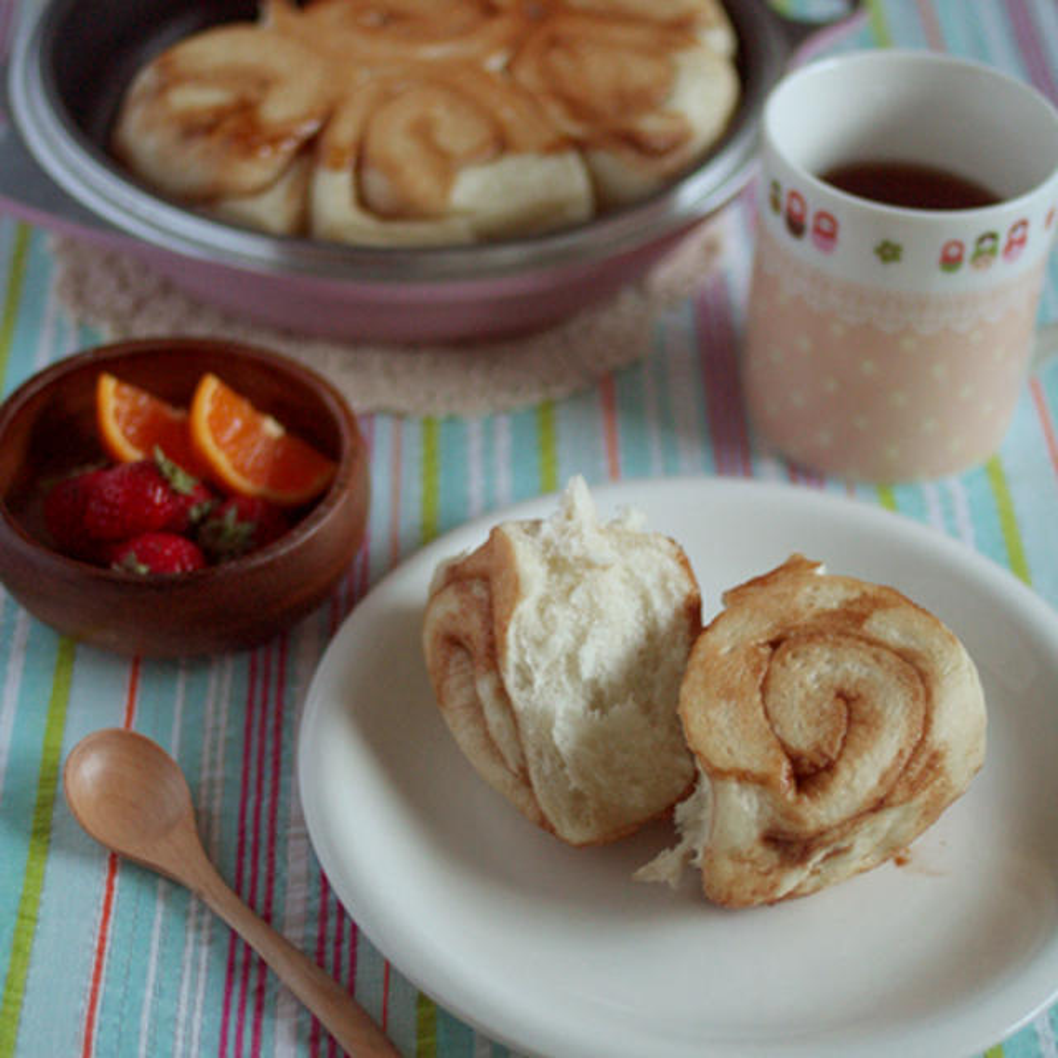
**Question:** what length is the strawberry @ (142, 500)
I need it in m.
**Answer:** 0.033 meters, roughly.

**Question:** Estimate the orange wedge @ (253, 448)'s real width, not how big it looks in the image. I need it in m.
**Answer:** About 0.024 meters, judging by the image.

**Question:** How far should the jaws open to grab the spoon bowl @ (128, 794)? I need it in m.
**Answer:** Approximately 0.035 meters.

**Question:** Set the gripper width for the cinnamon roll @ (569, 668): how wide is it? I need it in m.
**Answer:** 0.064 meters

